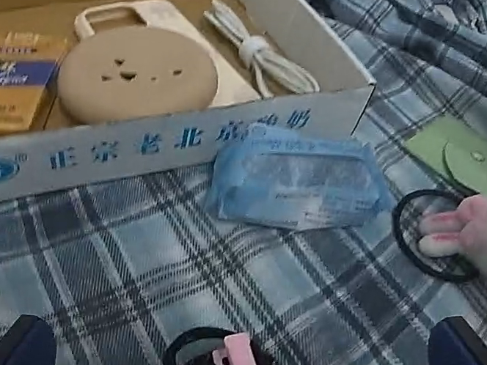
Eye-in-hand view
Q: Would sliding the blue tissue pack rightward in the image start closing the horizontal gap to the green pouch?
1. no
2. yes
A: 2
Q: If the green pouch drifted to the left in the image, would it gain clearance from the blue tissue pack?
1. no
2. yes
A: 1
